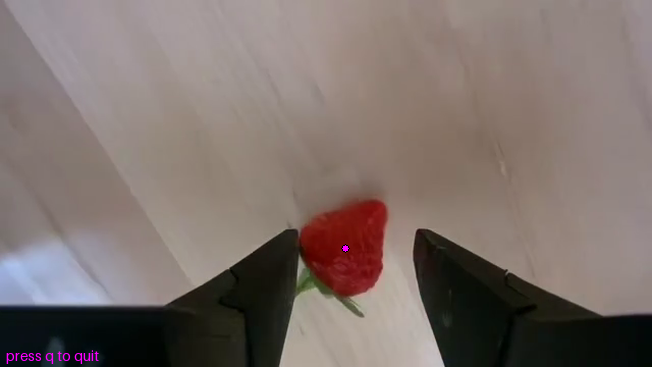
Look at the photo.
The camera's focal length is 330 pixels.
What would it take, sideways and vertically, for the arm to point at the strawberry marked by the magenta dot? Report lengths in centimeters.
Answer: 0.4 centimetres to the left; 0.4 centimetres down
